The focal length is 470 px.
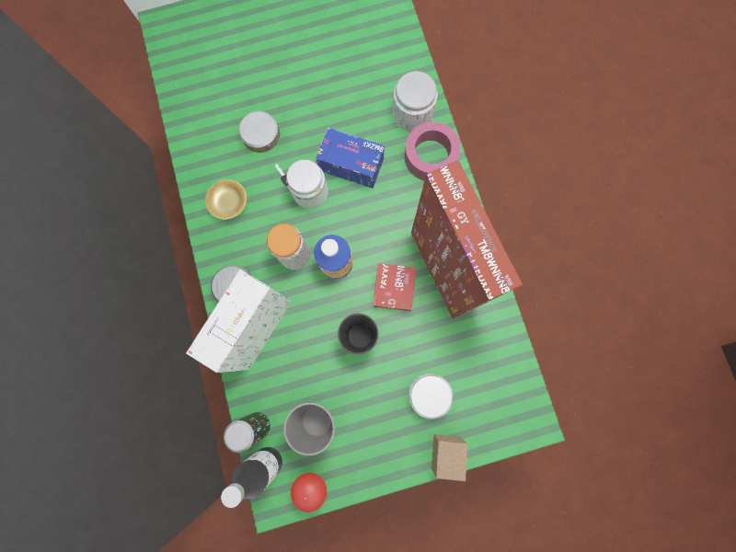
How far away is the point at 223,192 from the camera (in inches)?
40.26

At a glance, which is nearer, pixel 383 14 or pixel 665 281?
pixel 383 14

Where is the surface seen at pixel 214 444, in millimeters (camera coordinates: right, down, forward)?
(-490, 539, 1503)

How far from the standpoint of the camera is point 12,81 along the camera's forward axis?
0.99m

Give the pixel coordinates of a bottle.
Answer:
[252,477]

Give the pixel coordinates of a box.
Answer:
(394, 287)

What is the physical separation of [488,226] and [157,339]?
3.387ft

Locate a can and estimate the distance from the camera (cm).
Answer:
(246, 431), 81.0 cm

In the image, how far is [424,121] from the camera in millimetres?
1002

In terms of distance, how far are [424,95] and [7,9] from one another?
6.087 ft

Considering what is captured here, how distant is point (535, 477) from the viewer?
148.2 centimetres

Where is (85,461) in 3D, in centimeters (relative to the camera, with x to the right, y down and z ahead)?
(-52.8, 34.6, 87.7)

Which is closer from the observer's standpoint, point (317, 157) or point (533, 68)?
point (317, 157)

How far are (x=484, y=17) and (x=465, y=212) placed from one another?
1.43 m

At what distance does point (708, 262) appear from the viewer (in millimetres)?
1586

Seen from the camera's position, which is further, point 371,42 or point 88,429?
point 371,42

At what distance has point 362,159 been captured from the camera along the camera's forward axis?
962 mm

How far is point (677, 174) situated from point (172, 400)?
1798 millimetres

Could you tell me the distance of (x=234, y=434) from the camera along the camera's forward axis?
81.0 centimetres

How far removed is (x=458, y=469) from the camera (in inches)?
33.30
